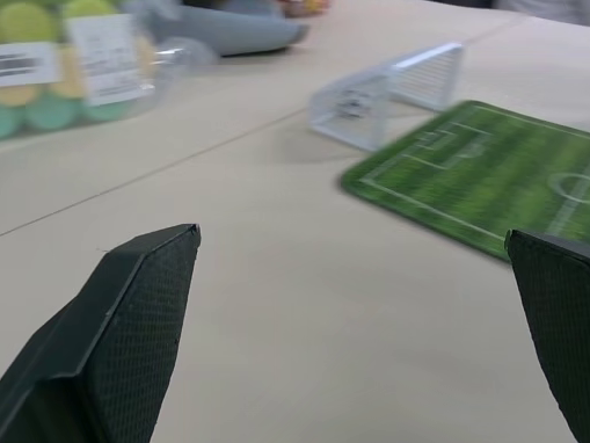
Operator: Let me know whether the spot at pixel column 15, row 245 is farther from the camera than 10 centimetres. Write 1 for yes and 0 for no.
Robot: 1
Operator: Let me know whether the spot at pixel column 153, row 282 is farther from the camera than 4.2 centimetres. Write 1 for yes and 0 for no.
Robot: 1
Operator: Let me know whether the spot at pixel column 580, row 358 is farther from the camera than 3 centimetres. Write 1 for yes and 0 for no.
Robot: 1
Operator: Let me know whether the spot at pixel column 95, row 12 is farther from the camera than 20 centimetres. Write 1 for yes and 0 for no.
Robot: 1
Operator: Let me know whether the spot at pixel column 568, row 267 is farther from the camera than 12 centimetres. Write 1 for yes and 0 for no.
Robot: 0
